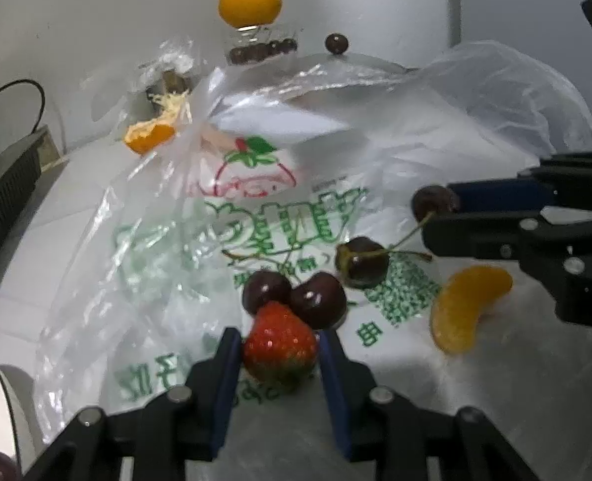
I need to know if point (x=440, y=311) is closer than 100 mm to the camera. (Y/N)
N
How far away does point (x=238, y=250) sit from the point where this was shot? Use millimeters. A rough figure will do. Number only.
193
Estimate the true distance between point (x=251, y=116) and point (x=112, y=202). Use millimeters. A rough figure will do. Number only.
89
